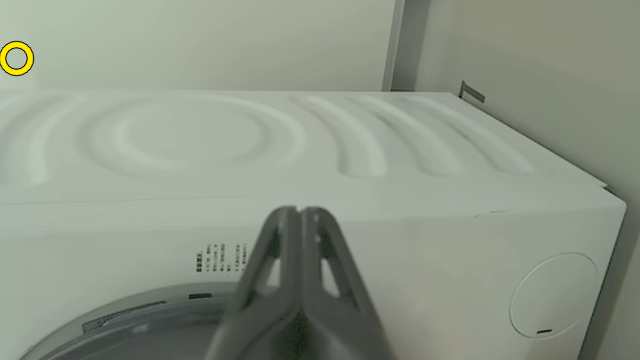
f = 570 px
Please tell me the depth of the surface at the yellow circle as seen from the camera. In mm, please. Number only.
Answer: 712
